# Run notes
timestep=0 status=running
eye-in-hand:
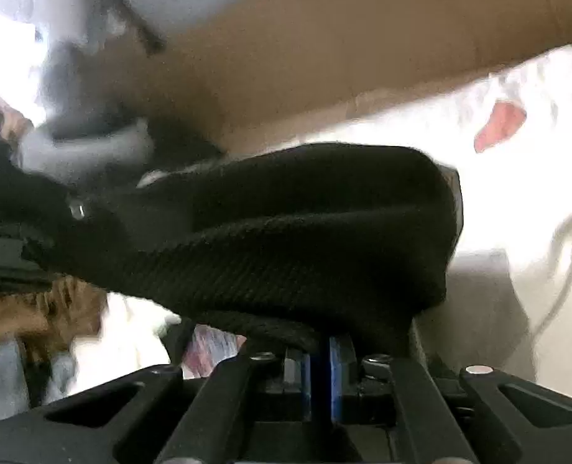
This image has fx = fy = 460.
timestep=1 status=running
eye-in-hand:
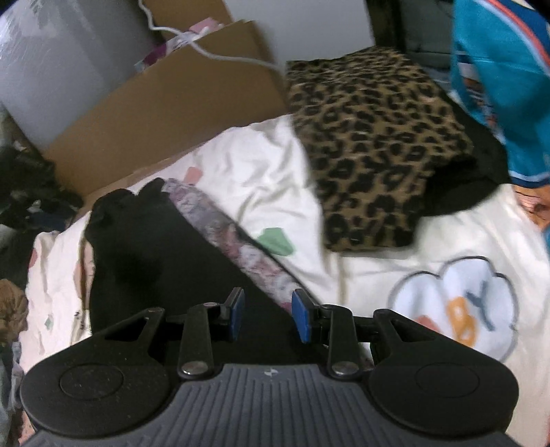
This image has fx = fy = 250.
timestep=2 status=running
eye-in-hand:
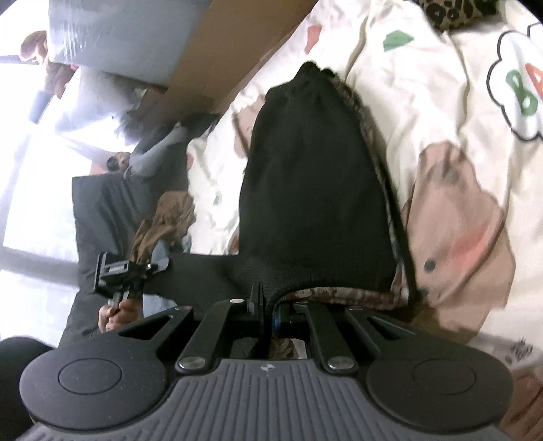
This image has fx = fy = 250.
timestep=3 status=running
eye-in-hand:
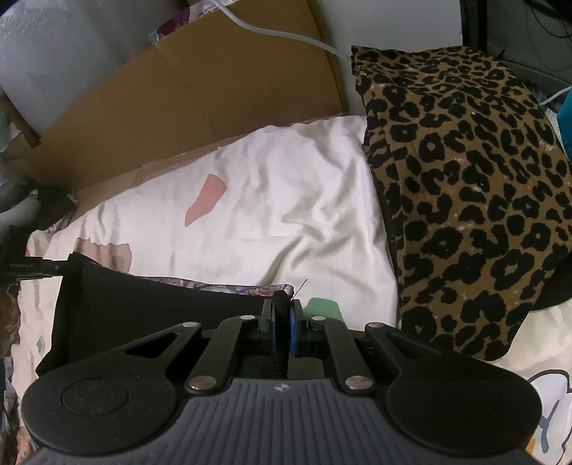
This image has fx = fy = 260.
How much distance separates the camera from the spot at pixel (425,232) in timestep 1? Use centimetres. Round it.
24 centimeters
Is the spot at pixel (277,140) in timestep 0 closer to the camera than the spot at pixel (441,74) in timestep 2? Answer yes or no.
No
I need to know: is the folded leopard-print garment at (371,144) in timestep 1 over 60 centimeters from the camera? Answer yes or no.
No
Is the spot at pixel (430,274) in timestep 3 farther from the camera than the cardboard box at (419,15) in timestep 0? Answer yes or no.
No
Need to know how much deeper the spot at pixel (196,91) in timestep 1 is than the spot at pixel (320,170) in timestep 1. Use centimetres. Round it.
17 centimeters
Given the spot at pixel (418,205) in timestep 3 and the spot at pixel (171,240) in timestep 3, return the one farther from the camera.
The spot at pixel (171,240) in timestep 3
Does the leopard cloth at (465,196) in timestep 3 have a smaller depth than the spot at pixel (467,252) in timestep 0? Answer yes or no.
Yes
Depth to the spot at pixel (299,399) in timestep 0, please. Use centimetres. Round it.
9 centimeters
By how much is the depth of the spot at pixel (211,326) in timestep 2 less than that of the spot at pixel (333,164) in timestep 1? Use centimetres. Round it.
18 centimeters
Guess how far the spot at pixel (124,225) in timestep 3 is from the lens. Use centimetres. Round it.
38 centimeters
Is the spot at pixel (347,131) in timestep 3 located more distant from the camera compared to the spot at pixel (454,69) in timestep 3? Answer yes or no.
Yes
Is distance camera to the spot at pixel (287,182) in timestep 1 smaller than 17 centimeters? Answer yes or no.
No
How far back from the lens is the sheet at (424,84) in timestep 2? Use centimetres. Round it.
20 centimeters
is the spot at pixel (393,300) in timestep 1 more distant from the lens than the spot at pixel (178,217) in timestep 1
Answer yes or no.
No
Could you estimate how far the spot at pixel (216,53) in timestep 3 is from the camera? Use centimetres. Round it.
29 centimeters
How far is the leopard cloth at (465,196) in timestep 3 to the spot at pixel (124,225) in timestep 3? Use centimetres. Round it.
45 centimeters
